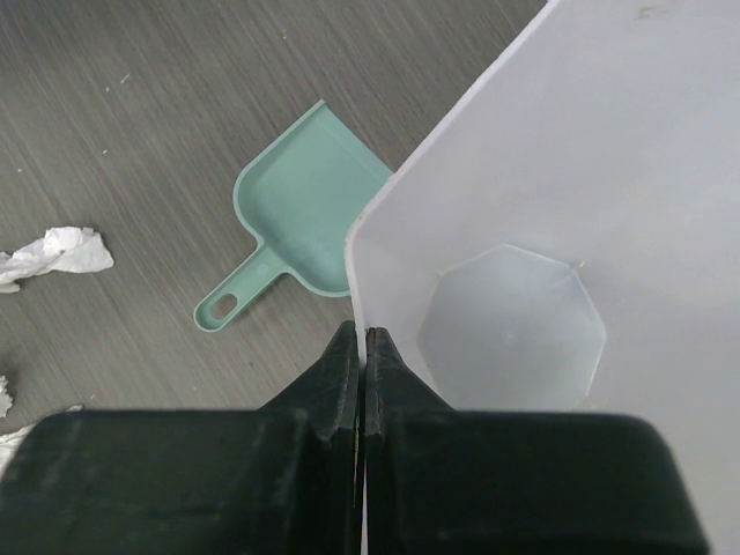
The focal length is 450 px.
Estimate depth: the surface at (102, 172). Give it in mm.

Approximately 387 mm

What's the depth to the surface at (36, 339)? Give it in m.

Approximately 0.377 m

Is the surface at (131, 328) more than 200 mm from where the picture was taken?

Yes

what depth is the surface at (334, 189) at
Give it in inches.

Approximately 15.5 in

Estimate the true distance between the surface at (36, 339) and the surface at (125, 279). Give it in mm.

Approximately 89 mm

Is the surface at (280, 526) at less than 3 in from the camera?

Yes

